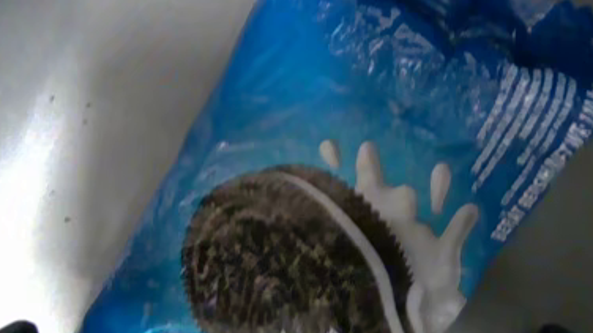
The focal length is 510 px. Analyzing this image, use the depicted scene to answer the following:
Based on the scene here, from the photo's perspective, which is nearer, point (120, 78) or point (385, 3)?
point (385, 3)

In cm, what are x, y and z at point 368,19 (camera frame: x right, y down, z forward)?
(1.1, -2.2, 7.6)

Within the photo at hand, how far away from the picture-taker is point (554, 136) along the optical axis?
7.2 cm

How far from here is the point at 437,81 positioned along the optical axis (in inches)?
2.92

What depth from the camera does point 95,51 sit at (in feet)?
0.342

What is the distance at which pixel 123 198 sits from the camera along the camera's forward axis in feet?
0.346

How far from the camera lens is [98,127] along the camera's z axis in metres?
0.106

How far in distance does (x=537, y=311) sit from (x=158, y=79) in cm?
8.4

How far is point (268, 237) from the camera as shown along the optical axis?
3.08 inches

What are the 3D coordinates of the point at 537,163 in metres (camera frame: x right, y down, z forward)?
(0.034, 0.000, 0.073)

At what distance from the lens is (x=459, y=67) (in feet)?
0.241

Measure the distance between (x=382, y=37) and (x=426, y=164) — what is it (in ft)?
0.065

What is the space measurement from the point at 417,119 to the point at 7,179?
0.087 meters

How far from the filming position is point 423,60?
74 mm

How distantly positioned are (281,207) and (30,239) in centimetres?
6.5

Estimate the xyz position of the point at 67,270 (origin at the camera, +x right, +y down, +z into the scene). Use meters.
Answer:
(-0.050, 0.023, 0.109)

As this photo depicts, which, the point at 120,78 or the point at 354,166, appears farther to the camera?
the point at 120,78

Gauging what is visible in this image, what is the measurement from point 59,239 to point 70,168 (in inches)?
0.62

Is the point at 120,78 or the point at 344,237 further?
the point at 120,78

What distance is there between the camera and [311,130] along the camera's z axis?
0.257 ft

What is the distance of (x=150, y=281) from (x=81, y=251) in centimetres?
3.2
